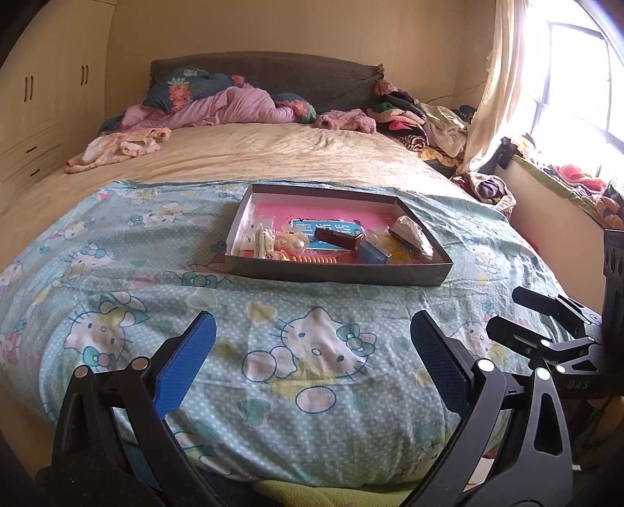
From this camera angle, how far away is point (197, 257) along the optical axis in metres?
0.302

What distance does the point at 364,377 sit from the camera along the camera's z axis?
201 millimetres

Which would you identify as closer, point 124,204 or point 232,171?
point 124,204

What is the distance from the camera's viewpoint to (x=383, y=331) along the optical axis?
0.817 ft

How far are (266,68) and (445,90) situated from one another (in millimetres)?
1880

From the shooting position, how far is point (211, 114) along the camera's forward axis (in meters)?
1.233

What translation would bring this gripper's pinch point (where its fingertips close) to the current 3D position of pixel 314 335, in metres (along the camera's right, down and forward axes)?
(0.003, 0.053, 0.102)

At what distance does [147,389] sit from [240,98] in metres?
1.569

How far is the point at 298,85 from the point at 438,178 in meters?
1.509

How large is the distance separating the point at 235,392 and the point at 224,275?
132 millimetres

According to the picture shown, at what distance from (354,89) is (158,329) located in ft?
7.218

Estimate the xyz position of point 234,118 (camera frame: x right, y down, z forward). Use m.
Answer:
(-0.480, -0.806, 1.279)

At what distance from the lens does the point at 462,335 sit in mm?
248

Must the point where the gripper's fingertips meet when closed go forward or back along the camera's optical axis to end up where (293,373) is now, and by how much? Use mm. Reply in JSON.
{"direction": "forward", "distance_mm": 67}

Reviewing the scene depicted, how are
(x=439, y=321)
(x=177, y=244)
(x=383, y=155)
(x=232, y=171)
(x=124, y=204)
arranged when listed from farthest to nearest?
(x=383, y=155) > (x=232, y=171) > (x=124, y=204) > (x=177, y=244) > (x=439, y=321)

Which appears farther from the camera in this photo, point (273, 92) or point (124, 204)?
point (273, 92)

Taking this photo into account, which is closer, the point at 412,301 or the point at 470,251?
the point at 412,301

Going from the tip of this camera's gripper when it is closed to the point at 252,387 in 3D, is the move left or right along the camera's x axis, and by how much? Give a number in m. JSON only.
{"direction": "left", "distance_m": 0.051}

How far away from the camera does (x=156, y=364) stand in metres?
0.063

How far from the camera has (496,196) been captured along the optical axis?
1.287 metres

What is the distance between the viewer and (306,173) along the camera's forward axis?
2.019 ft

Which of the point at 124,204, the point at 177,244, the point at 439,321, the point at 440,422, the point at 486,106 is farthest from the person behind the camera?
the point at 486,106

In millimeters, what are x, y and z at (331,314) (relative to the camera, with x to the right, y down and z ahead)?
(22, 72, 257)

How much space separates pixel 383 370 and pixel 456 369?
163 mm

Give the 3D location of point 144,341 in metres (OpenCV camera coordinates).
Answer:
(-0.166, 0.091, 0.183)

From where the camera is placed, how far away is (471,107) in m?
1.582

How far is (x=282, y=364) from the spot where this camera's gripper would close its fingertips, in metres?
0.105
